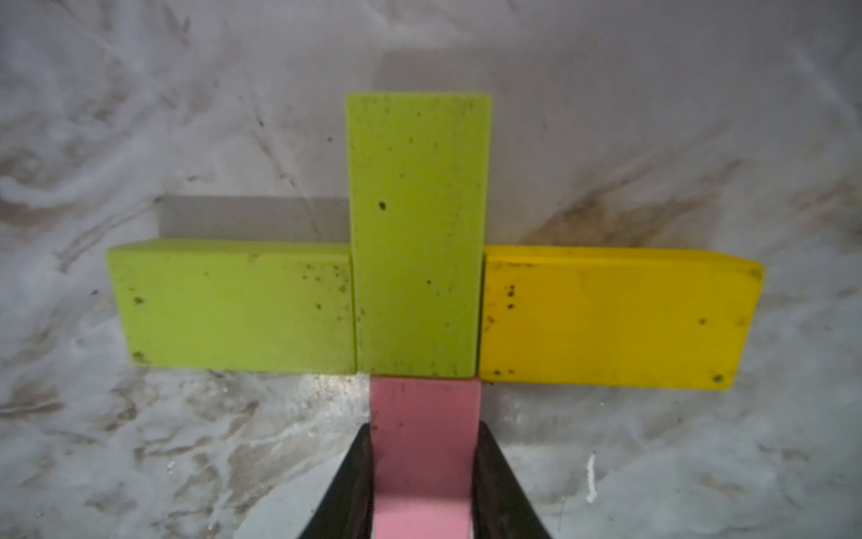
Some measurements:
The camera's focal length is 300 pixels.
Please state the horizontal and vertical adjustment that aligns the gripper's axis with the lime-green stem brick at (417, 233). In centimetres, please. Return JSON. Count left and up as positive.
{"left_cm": 0.2, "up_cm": 6.4}
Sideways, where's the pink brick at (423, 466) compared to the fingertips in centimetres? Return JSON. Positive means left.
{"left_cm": 0.1}
